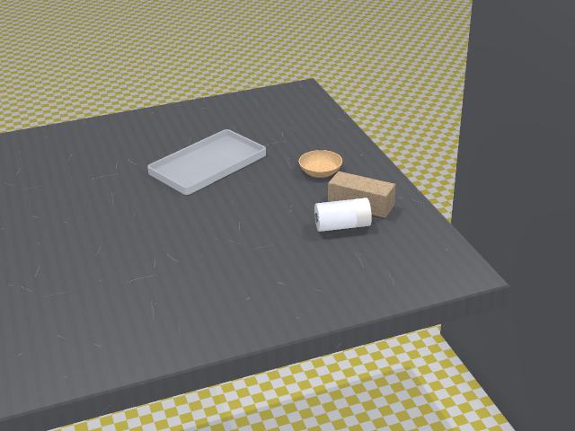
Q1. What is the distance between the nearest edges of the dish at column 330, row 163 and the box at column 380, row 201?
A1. Around 3.0 centimetres.

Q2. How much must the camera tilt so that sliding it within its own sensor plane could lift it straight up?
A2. Around 34 deg.

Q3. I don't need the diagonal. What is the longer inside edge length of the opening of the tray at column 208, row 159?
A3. Around 13.6 centimetres.

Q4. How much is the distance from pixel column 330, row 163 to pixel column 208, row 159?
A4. Around 16.2 centimetres.

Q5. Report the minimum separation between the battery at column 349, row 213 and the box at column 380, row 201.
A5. Around 0.5 centimetres.

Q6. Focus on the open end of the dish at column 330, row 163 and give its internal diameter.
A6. Around 5.4 centimetres.

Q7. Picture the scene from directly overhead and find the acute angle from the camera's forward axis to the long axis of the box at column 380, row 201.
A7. Around 63 deg.

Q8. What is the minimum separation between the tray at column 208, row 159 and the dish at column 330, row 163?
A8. Around 5.6 centimetres.

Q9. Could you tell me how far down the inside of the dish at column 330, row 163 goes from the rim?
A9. Around 1.1 centimetres.

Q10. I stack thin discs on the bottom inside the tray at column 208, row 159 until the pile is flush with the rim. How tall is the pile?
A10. Around 0.8 centimetres.

